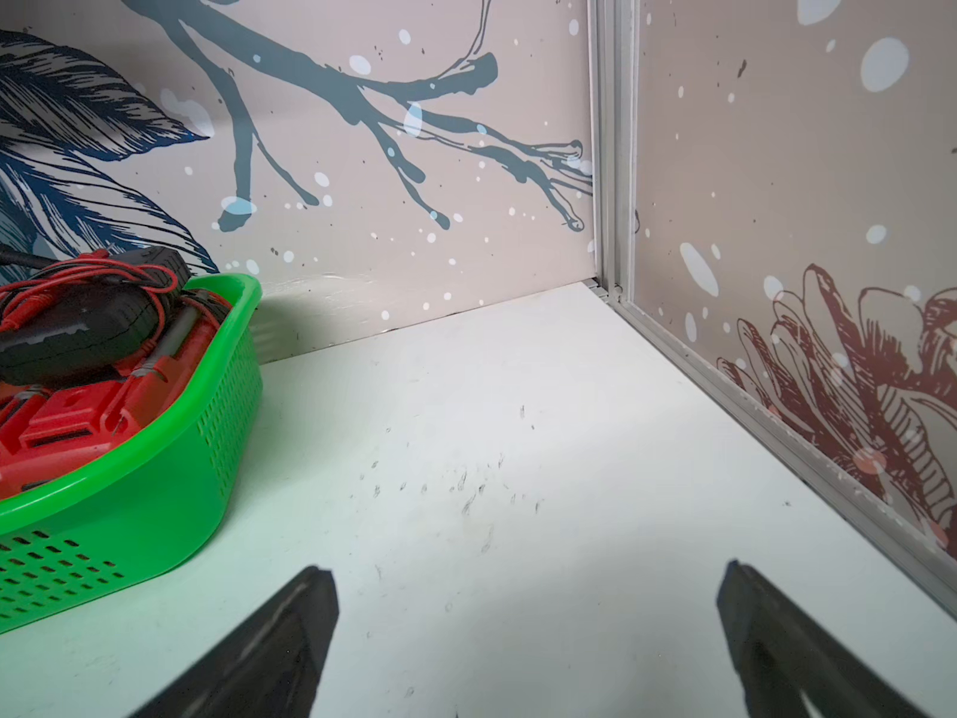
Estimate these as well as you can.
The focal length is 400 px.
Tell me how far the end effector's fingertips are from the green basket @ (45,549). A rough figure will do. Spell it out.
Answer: Ten inches.
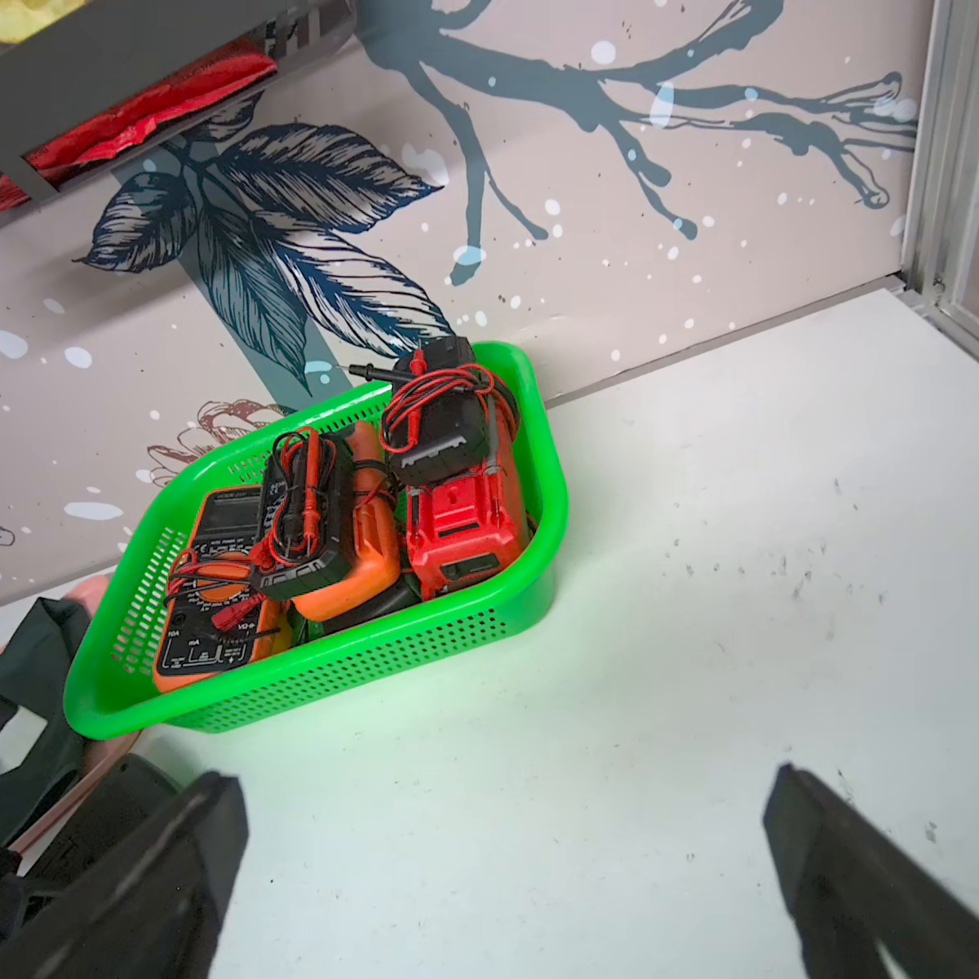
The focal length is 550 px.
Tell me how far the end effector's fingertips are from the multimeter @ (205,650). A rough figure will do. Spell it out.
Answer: Fourteen inches.
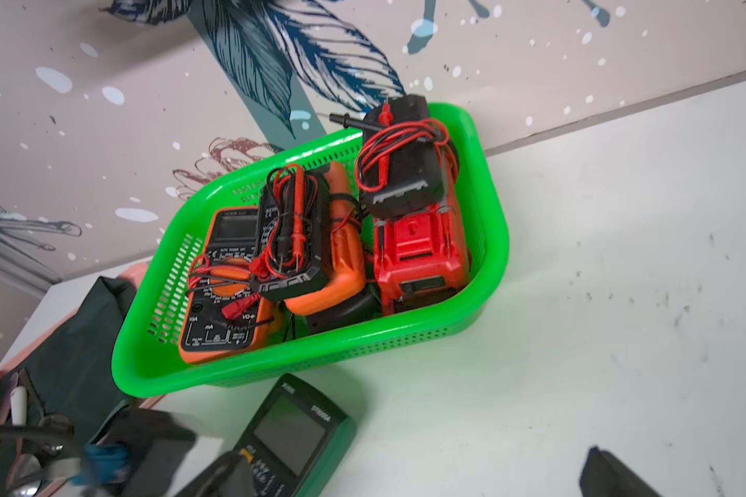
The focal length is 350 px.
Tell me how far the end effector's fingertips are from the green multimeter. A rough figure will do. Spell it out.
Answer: Eight inches.
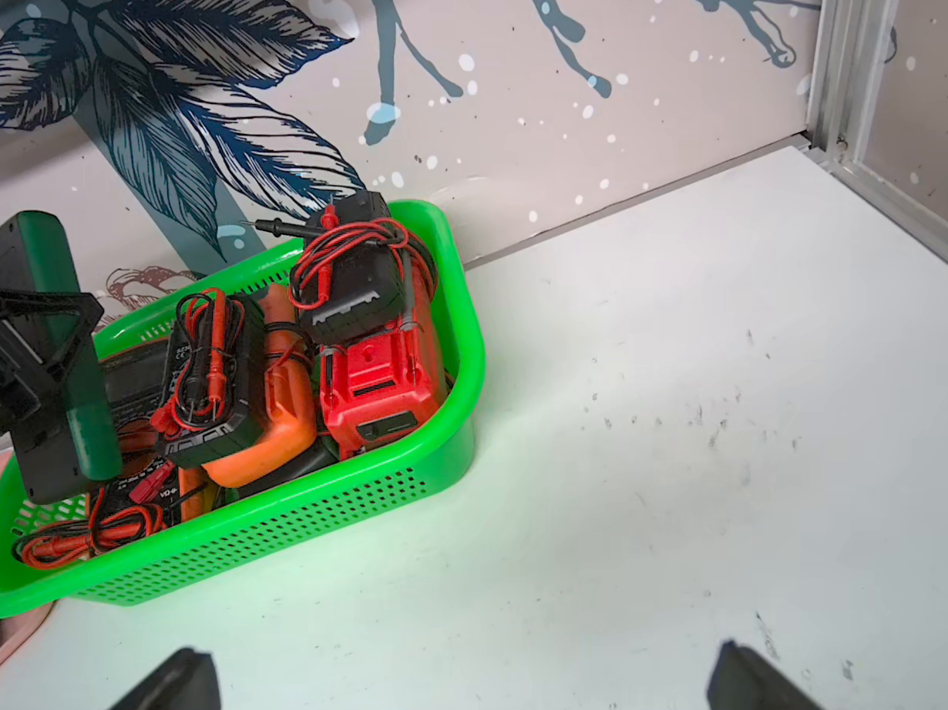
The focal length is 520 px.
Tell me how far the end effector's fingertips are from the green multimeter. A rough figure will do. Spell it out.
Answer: Twelve inches.
